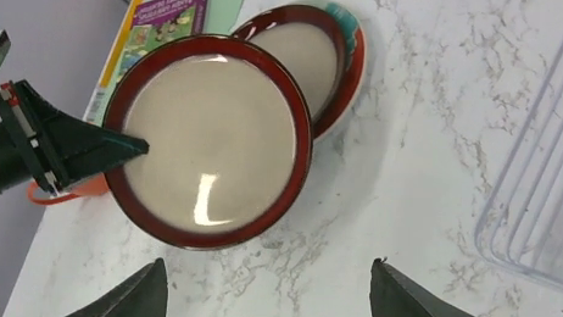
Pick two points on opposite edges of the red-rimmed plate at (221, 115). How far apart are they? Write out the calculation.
Actual span ≈ 20.0 cm
Edges: (207, 35), (207, 248)
Span in pixels = 248 − 35 = 213 px
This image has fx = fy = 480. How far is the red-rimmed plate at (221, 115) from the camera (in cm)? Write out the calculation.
Depth = focal length × actual span / span in pixels = 480 × 20.0 / 213 = 45.1 cm
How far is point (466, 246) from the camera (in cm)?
42.6
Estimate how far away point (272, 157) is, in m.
0.455
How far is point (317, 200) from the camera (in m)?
0.524
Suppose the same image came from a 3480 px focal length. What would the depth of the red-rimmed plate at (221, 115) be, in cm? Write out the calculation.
Depth = focal length × actual span / span in pixels = 3480 × 20.0 / 213 = 326.8 cm
